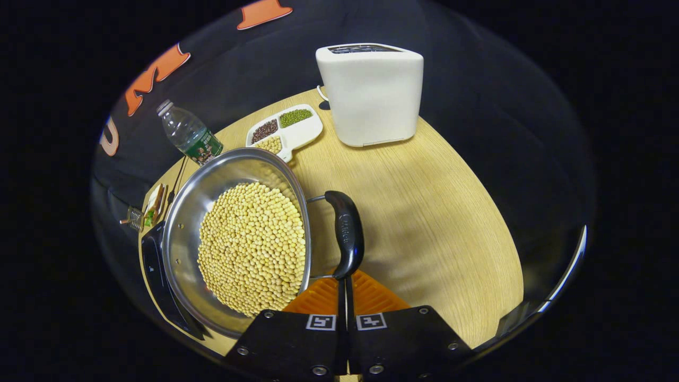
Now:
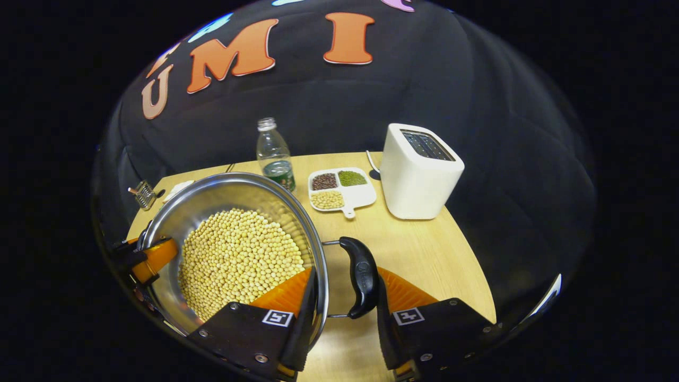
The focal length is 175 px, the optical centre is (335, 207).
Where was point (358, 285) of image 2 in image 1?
on the gripper
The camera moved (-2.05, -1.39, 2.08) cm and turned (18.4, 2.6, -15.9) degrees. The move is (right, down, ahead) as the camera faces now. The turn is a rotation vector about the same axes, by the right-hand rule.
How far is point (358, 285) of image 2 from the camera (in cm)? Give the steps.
In image 1: it moves with the camera, so can't triangulate
Depth by eye ≈ 10.9 cm
